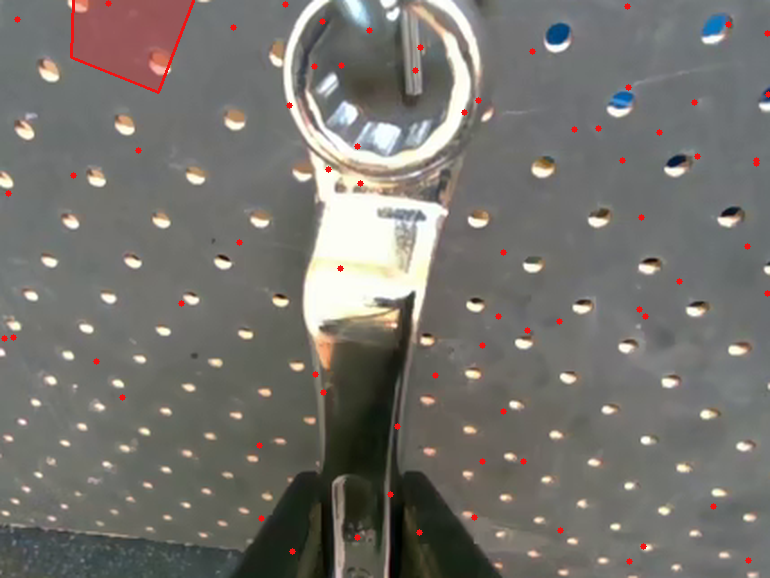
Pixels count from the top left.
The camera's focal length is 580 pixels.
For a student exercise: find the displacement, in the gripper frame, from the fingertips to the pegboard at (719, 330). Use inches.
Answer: Right by 3.4 in, then up by 0.2 in, then forward by 2.3 in.
